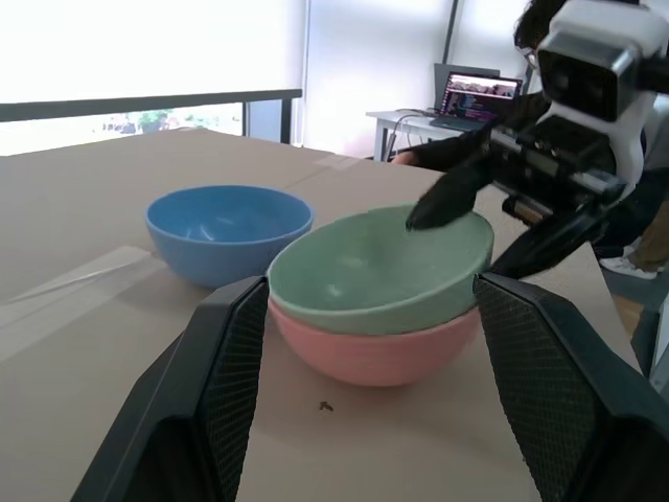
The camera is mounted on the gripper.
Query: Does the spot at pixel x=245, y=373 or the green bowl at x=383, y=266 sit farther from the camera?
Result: Looks like the green bowl at x=383, y=266.
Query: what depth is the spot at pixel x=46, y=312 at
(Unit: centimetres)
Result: It's 29.5 centimetres away.
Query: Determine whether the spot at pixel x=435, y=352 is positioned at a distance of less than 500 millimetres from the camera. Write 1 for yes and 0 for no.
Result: 1
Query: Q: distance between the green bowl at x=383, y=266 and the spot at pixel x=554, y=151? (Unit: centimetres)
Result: Close to 13.1 centimetres.
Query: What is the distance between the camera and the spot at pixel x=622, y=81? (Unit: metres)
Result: 0.175 metres.
